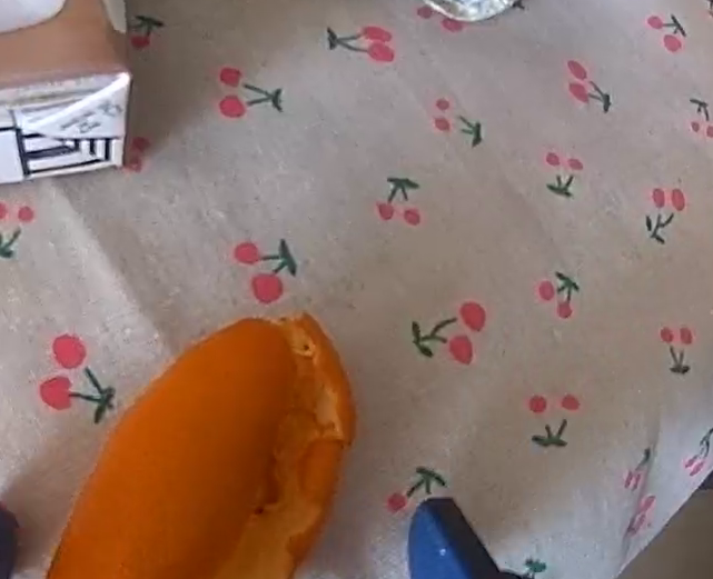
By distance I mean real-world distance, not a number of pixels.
Straight-line distance, the point at (499,166) to the point at (298,368): 8.0 centimeters.
Straight-line distance, the point at (436,568) to the point at (483,518): 3.1 centimeters.
Straight-line distance, the point at (136,441) to the point at (484,506): 7.1 centimeters.
The estimated depth of the point at (484,506) from the camera is 13.1 centimeters.
The distance between the lens and the point at (298,368) is 11.3 centimeters.
The depth of the point at (499,166) exceeds that of the point at (436,568) by 6.1 centimeters.
The photo places the point at (136,441) at a depth of 9.9 centimeters.
In terms of distance to the camera, between the point at (483,518) and the point at (111,539) the larger belongs to the point at (483,518).
